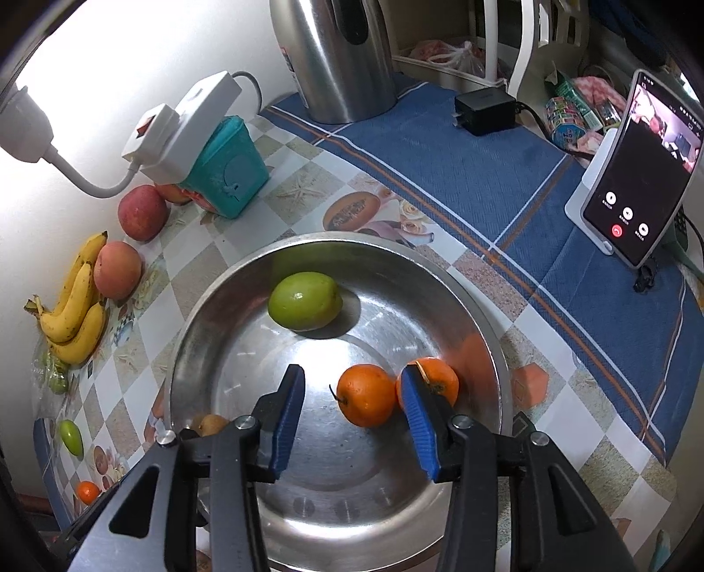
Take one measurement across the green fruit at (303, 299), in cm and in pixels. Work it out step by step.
Real size ≈ 3.8 cm
Edges: (295, 273), (312, 329)
Apparent size = √((312 - 295)² + (329 - 273)²) = 59 px
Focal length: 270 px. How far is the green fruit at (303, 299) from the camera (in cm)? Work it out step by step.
Depth = focal length · real size / apparent size = 270 · 3.8 / 59 = 17.4 cm
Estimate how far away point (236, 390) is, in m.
0.19
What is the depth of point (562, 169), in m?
0.20
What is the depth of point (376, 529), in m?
0.13
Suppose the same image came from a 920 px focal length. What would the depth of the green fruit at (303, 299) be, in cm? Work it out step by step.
Depth = focal length · real size / apparent size = 920 · 3.8 / 59 = 59.3 cm
